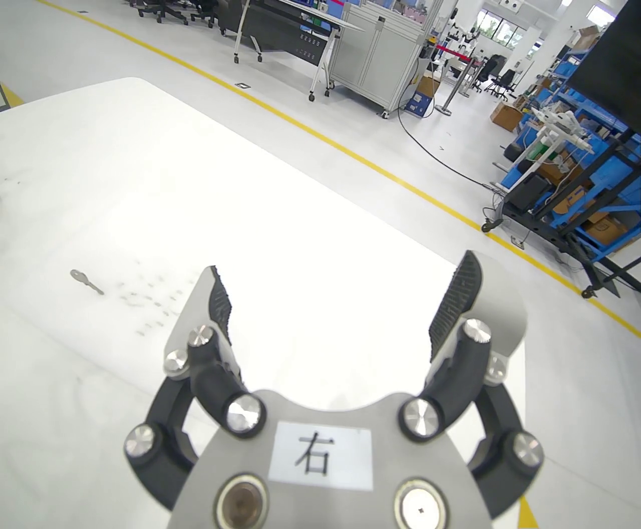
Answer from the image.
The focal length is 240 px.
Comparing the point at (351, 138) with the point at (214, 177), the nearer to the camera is the point at (214, 177).
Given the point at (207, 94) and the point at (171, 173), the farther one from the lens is the point at (207, 94).
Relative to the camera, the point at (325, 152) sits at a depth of 192 cm.
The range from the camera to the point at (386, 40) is 241 cm.
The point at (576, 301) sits 161 cm from the camera.
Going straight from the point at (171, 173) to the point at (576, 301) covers 245 cm.
